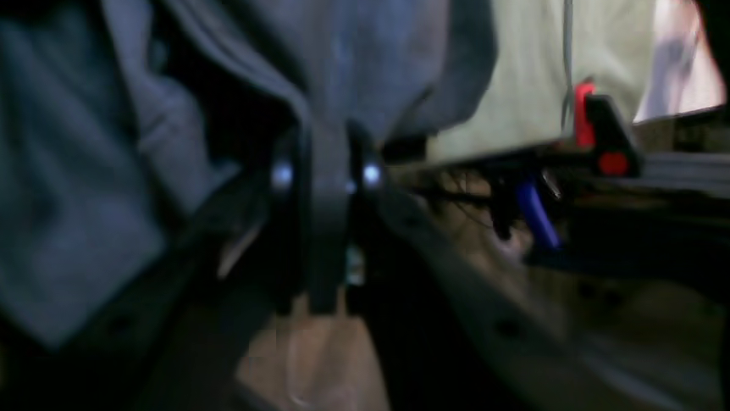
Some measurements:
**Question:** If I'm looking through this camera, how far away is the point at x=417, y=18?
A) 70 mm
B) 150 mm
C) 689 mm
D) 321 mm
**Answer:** B

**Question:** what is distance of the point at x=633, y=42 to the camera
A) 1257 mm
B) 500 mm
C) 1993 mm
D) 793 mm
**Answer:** B

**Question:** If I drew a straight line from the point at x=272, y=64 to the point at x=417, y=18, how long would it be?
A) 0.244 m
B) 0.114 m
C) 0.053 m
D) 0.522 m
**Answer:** C

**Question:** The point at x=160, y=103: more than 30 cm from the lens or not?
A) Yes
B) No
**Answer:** B

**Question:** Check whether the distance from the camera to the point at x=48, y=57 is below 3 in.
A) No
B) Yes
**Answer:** A

